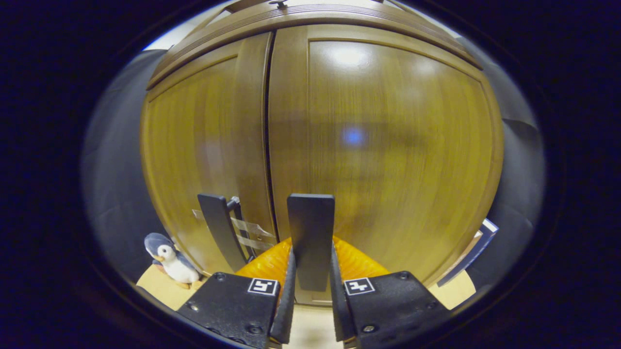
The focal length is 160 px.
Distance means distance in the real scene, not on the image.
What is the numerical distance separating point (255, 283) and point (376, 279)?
66mm

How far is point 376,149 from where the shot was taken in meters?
0.111

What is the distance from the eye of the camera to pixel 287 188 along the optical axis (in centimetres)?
13.2

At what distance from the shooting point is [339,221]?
0.449 ft

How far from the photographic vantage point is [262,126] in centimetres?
11.7

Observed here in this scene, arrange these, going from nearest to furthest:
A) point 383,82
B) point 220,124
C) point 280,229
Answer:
1. point 383,82
2. point 220,124
3. point 280,229

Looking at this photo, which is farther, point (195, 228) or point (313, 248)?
point (195, 228)

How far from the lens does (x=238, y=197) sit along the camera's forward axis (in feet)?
0.463

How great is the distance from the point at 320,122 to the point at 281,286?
12.9cm

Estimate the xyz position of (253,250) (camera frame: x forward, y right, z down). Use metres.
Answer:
(0.162, -0.072, 0.101)

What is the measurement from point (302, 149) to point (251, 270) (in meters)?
0.109

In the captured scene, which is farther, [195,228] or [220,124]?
[195,228]

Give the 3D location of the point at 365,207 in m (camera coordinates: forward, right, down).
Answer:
(0.129, 0.047, 0.029)

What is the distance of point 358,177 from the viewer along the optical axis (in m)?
0.121

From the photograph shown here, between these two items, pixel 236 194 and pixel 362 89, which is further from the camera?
pixel 236 194

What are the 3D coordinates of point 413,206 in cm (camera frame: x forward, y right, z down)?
(12.3, 9.8, 3.0)

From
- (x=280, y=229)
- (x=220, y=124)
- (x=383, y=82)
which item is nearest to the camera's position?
(x=383, y=82)

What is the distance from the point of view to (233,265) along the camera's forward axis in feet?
0.429

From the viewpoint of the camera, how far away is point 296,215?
10.2 cm

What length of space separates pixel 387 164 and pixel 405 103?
6.1 centimetres

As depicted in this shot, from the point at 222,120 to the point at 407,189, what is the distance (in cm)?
18.3

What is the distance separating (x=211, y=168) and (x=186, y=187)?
6.5 centimetres

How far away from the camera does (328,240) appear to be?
10.6 centimetres
